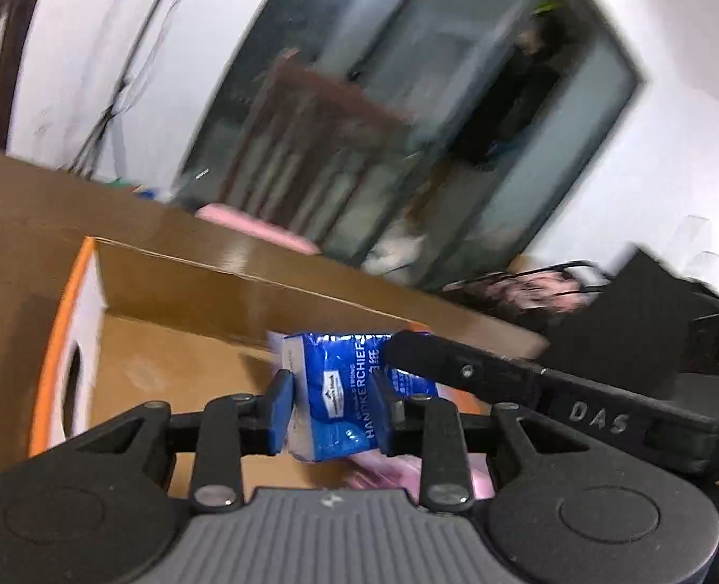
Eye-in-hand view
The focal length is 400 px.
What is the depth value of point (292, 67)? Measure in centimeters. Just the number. 94.3
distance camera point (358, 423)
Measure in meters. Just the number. 0.144
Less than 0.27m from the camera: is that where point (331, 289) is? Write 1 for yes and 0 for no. 0
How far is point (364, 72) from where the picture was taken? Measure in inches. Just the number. 66.2
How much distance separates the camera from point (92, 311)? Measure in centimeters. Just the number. 24.7
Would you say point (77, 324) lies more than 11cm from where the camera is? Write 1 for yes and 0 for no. 1
